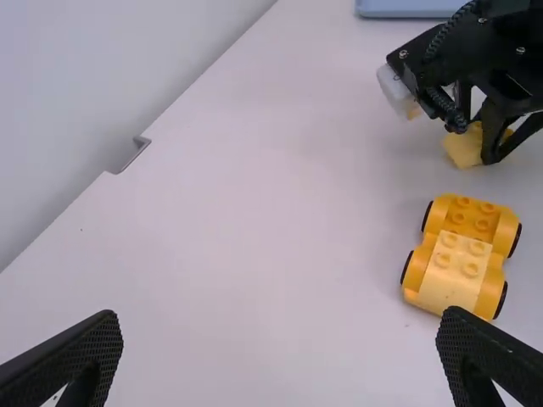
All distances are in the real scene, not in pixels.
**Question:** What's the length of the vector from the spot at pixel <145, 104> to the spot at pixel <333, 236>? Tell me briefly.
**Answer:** Roughly 35.5 cm.

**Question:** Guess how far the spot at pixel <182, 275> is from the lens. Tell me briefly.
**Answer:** Around 30.2 cm.

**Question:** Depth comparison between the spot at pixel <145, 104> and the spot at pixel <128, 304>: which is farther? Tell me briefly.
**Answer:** The farther one is the spot at pixel <145, 104>.

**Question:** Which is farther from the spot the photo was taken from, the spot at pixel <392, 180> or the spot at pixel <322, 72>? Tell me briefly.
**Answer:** The spot at pixel <322, 72> is the more distant one.

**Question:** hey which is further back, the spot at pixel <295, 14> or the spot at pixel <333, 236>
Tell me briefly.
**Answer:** It's the spot at pixel <295, 14>.

